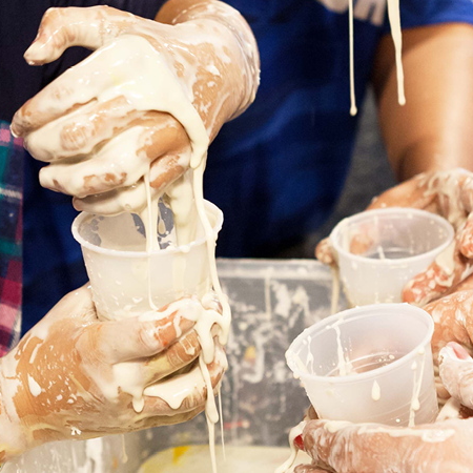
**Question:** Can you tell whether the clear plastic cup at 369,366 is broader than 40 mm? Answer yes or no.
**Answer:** yes

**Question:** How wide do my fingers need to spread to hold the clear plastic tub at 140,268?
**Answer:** about 73 mm

